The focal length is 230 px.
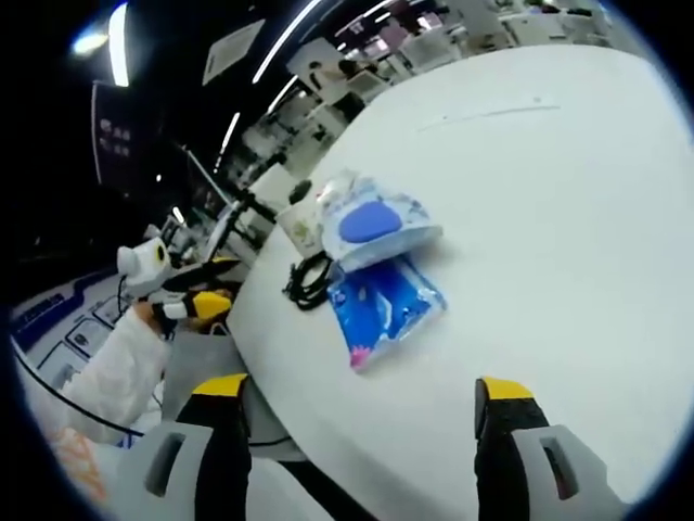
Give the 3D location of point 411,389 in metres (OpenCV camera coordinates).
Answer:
(0.046, 0.102, 0.176)

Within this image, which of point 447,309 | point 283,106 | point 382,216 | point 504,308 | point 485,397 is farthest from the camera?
point 283,106

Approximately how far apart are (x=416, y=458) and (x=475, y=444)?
0.05m

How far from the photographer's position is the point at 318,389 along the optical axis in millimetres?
243

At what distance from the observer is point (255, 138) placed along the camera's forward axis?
400.1 centimetres

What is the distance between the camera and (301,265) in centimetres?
38.8

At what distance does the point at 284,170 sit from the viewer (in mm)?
1823

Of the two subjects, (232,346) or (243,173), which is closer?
(232,346)

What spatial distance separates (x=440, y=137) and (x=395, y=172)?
10.9 centimetres

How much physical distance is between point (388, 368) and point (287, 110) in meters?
5.17

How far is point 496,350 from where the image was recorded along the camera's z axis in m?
0.15

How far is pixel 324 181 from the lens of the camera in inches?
23.17

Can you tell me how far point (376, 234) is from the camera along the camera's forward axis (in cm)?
25.3

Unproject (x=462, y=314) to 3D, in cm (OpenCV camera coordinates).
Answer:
(8.9, 3.8, 18.1)

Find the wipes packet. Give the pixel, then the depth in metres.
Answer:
[383,307], 0.210 metres

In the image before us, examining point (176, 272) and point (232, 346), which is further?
point (232, 346)

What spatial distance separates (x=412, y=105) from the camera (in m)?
0.51

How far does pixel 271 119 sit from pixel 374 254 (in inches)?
203.30
